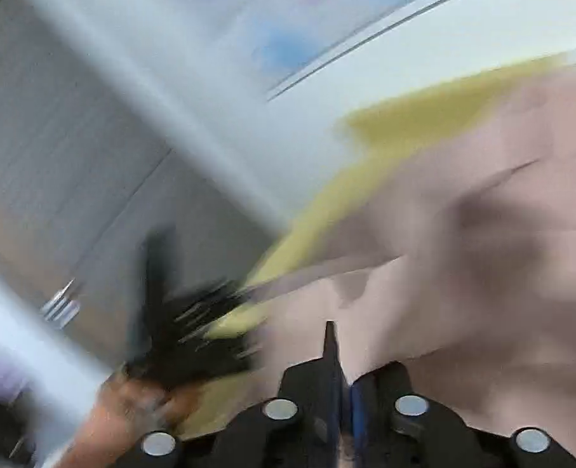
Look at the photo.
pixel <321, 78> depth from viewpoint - 60.1 centimetres
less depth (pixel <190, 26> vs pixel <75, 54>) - Pixel <190, 26>
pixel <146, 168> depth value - 137.0 centimetres
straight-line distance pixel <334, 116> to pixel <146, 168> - 93.1 centimetres
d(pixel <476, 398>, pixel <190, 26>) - 80.0 centimetres
